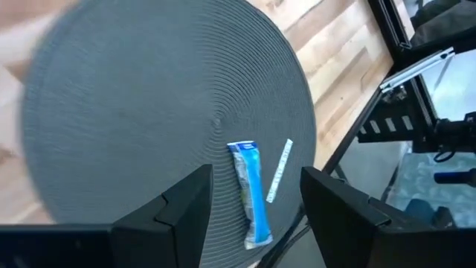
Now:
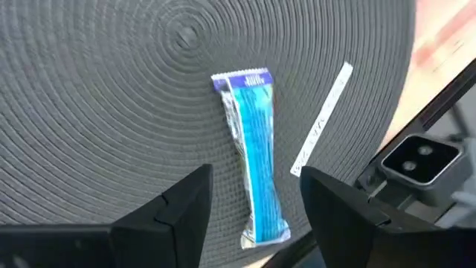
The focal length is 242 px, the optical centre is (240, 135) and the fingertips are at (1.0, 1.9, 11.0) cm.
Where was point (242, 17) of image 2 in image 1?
[241, 114]
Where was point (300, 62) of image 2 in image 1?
[268, 138]
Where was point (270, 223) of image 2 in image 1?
[262, 230]
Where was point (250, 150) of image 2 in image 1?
[251, 182]
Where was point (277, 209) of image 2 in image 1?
[265, 220]
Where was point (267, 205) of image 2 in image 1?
[261, 218]
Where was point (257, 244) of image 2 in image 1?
[256, 244]
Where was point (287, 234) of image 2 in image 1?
[270, 238]
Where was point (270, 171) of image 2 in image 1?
[260, 196]
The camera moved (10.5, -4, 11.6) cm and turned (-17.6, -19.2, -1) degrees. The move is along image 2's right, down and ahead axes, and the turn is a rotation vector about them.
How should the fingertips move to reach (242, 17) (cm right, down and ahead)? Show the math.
Match in image 1: (241, 114)
Lens distortion: small
Without the rotation = (241, 114) rotated by (17.6, 19.2, 1) degrees = (331, 30)
Disparity in x = 331 - 242 = 89 px
Pixels from centre = 331 - 240 = 91 px
Depth = (focal length * move right - pixels from centre * move ahead) / disparity = (242 * 10.5 - 91 * 11.6) / 89 = (2541 - 1055.6) / 89 = 1485.4 / 89 = 16.7 cm
Right of the camera = (x - centre x) * depth / focal length = (242 - 240) * 16.7 / 242 = 0.1 cm
Down from the camera = (y - centre y) * depth / focal length = (17 - 135) * 16.7 / 242 = -8.1 cm
From the fingertips = (right, down, depth) - fingertips = (0.1, -8.1, 16.7) - (1.0, 1.9, 11.0) = (-0.9, -10.0, 5.7) cm
Between the fingers? no
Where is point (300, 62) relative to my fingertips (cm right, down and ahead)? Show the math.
Match in image 1: (268, 138)
Lens distortion: small
Without the rotation = (268, 138) rotated by (17.6, 19.2, 1) degrees = (362, 58)
Disparity in x = 362 - 300 = 62 px
Pixels from centre = 362 - 240 = 122 px
Depth = (focal length * move right - pixels from centre * move ahead) / disparity = (242 * 10.5 - 122 * 11.6) / 62 = (2541 - 1415.2) / 62 = 1125.8 / 62 = 18.2 cm
Right of the camera = (x - centre x) * depth / focal length = (300 - 240) * 18.2 / 242 = 4.5 cm
Down from the camera = (y - centre y) * depth / focal length = (62 - 135) * 18.2 / 242 = -5.5 cm
From the fingertips = (right, down, depth) - fingertips = (4.5, -5.5, 18.2) - (1.0, 1.9, 11.0) = (3.5, -7.4, 7.2) cm
Between the fingers? no
